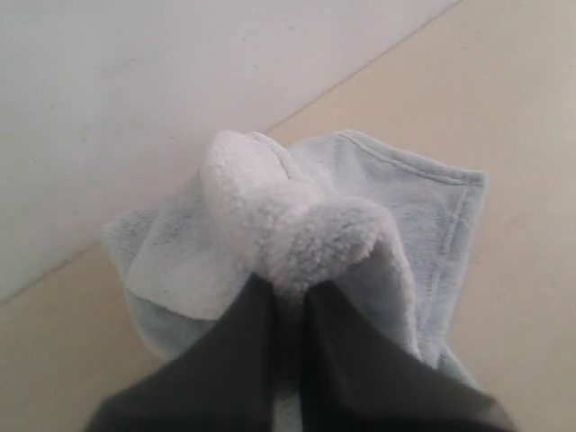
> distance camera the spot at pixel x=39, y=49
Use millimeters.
255 millimeters
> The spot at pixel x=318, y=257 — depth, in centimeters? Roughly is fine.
11 centimeters
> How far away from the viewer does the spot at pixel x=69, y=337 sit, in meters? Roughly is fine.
0.35 meters
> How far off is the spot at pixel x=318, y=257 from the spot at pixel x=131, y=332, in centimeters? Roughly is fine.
29 centimeters
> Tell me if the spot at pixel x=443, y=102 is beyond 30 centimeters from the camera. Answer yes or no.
yes
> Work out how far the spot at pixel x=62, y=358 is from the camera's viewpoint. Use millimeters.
337 millimeters
